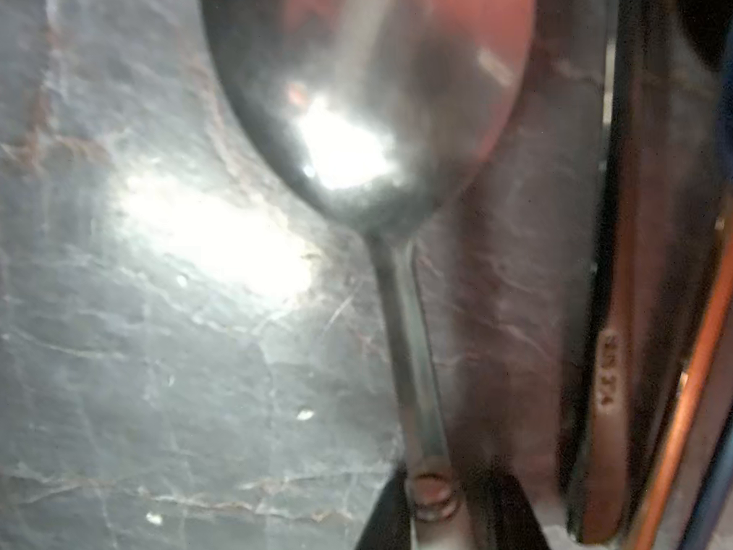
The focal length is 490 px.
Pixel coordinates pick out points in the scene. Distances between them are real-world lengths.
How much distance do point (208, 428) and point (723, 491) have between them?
0.319ft

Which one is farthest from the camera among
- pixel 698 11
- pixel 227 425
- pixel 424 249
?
pixel 227 425

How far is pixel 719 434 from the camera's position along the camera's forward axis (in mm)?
83

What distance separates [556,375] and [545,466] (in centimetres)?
2.1

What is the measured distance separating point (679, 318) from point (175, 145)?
0.082 metres

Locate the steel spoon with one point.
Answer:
(364, 32)

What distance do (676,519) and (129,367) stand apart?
10.9cm

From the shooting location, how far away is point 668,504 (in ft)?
0.305

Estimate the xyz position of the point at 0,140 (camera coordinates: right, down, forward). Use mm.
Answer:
(-51, -18, 78)

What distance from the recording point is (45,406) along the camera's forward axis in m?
0.102

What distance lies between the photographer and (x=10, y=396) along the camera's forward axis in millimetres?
102

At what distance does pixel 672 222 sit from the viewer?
0.067m

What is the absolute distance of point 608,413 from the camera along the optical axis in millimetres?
81

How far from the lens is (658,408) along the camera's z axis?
83 mm

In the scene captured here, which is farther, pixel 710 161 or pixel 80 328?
pixel 80 328

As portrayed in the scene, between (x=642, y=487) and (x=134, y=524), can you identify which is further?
(x=134, y=524)

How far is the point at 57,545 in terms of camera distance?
0.400ft

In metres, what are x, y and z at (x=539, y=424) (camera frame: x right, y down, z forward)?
(0.032, 0.025, 0.088)
